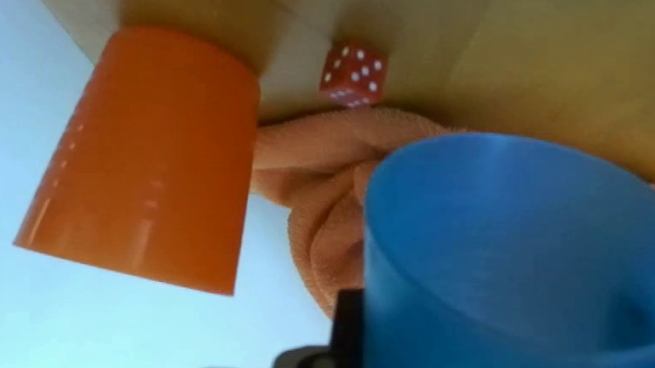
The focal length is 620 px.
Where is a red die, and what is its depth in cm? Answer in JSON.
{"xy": [353, 74], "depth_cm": 19.6}
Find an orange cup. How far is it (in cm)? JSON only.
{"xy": [137, 208], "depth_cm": 19.8}
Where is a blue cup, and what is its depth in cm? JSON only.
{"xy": [519, 355], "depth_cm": 11.0}
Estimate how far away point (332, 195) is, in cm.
30.9
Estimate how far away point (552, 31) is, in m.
0.166
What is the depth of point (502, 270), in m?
0.185
